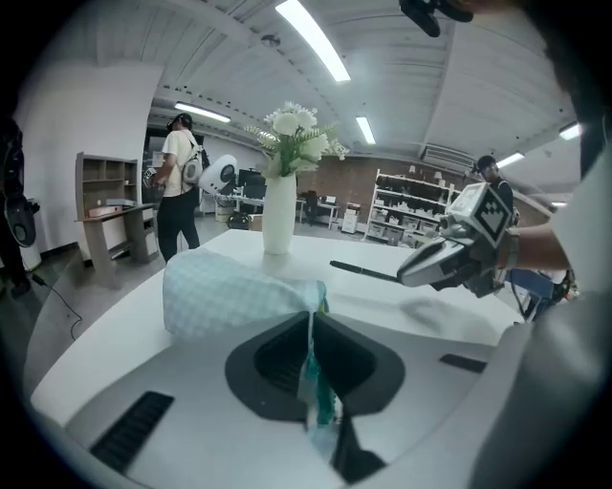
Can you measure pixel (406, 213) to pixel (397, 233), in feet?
Roughly 2.0 feet in a straight line.

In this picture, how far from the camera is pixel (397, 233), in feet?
It's about 11.5 feet away.

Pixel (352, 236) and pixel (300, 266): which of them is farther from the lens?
That would be pixel (352, 236).

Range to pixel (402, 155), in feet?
Estimated at 11.2 feet.

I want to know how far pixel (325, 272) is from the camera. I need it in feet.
It's 1.0 feet away.

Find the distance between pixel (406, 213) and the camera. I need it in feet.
The depth is 11.0 feet.

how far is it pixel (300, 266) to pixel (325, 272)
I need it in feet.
Approximately 0.2 feet.

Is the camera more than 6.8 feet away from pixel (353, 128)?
yes

